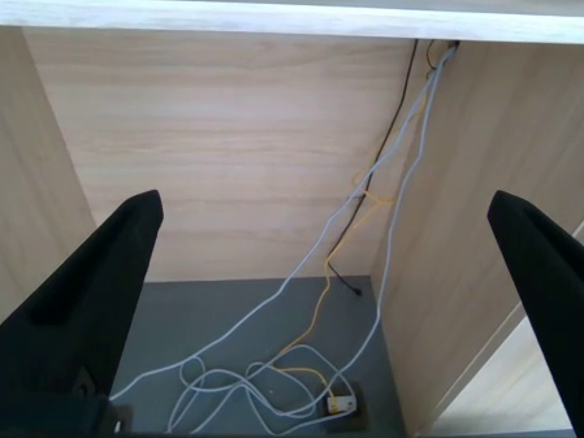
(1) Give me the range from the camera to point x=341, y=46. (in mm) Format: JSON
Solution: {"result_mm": 826}
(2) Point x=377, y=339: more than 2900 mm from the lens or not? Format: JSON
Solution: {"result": false}
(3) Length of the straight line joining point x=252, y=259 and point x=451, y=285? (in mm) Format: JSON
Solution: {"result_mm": 588}
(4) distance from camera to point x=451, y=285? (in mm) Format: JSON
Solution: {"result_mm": 806}
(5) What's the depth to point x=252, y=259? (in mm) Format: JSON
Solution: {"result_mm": 1232}
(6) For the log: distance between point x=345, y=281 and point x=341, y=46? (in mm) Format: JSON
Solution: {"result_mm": 698}
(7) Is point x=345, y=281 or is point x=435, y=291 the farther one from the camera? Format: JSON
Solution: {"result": "point x=345, y=281"}
